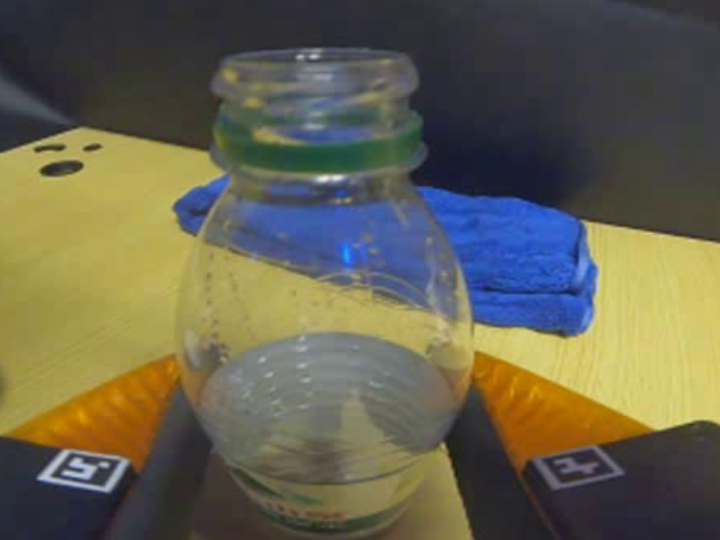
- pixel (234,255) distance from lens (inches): 3.6
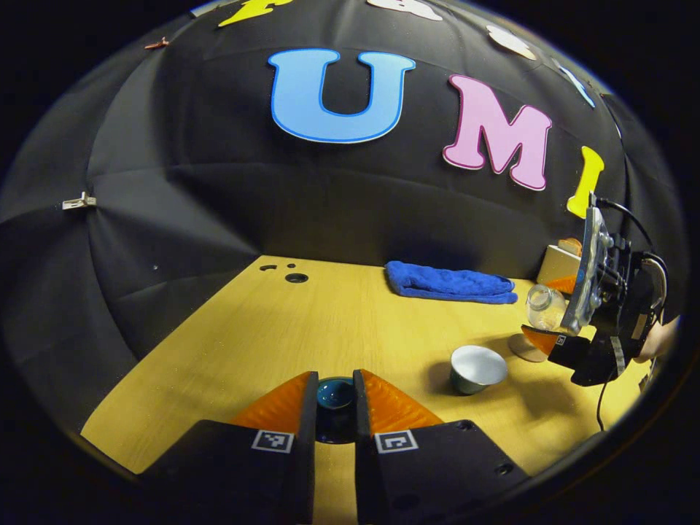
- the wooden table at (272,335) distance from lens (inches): 12.5
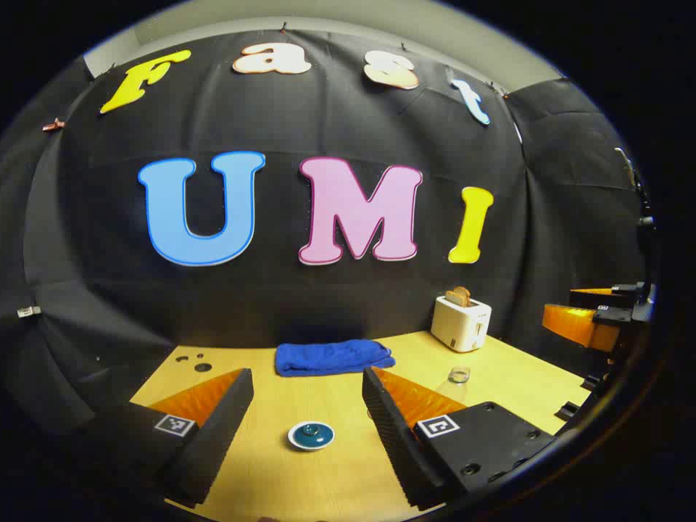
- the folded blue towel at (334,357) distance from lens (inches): 24.8
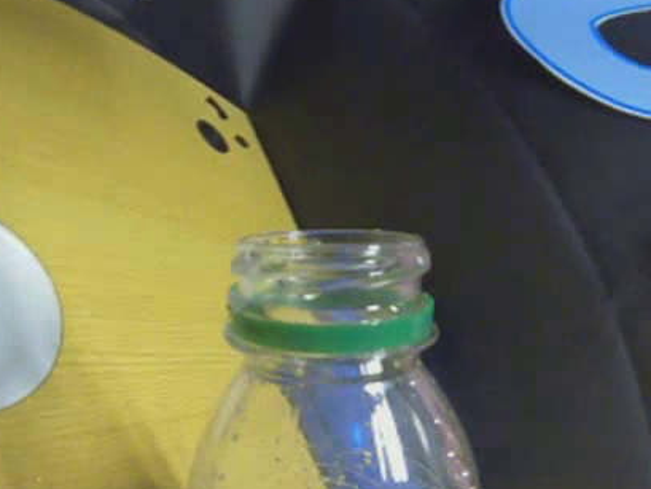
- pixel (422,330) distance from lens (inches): 3.5
